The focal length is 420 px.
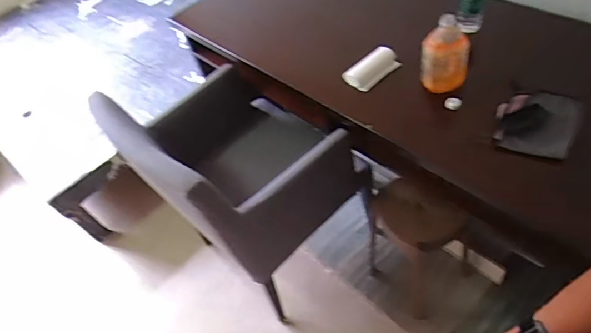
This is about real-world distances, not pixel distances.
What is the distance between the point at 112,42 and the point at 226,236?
1.886 meters

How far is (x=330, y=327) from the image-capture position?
5.014ft

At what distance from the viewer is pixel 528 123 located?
0.966 metres

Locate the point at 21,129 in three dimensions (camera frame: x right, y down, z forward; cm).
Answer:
(-133.1, -17.8, 213.1)

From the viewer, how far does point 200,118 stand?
1.667 metres

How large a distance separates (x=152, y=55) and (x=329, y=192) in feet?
5.064

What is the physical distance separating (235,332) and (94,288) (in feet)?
2.469

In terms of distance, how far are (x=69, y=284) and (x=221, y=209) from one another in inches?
49.13

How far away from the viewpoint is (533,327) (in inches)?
19.76

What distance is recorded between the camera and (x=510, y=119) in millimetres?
965

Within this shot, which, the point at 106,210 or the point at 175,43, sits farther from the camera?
the point at 175,43

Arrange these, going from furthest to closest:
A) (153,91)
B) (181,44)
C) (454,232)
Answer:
(181,44), (153,91), (454,232)

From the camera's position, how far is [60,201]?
70.67 inches

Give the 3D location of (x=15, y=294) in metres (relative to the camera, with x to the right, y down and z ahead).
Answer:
(-1.170, 0.538, 1.813)

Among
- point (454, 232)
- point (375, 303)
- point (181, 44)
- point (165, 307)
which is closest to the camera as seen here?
point (454, 232)

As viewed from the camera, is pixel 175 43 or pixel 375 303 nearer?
pixel 375 303

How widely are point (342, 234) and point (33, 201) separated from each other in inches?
54.61

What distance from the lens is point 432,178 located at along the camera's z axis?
3.367ft

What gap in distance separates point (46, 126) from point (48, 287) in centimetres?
79.5

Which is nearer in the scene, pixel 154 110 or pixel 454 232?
pixel 454 232

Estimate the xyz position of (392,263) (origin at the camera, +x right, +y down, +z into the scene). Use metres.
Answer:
(0.386, 0.382, 1.641)

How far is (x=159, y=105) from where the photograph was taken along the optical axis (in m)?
2.052

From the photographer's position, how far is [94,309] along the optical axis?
1856 mm
